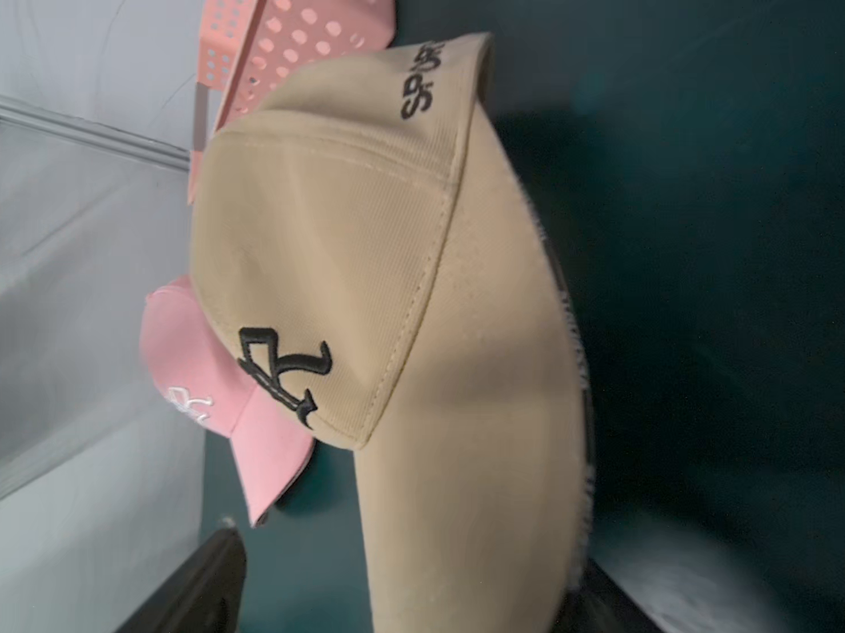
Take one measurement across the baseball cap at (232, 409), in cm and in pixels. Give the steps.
Real size: about 19.1 cm
Opposite edges: (152, 293), (287, 488)
Size in the image = sqrt((287 - 152)^2 + (488 - 293)^2) = 237 px
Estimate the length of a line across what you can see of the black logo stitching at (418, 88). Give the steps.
Real size: about 2.4 cm
Opposite edges: (412, 116), (429, 42)
Size in the image = sqrt((429 - 412)^2 + (116 - 42)^2) = 76 px
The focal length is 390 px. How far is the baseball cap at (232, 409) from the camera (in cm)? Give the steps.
Depth = focal length * real size / size in the image = 390 * 19.1 / 237 = 31.4 cm
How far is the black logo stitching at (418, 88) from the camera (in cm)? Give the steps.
Depth = focal length * real size / size in the image = 390 * 2.4 / 76 = 12.3 cm
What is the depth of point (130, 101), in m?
0.70
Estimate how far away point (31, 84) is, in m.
0.64
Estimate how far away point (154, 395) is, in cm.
72.0
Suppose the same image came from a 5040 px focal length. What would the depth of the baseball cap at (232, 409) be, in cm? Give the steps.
Depth = focal length * real size / size in the image = 5040 * 19.1 / 237 = 406.2 cm
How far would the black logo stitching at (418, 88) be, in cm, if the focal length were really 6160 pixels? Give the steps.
Depth = focal length * real size / size in the image = 6160 * 2.4 / 76 = 194.5 cm
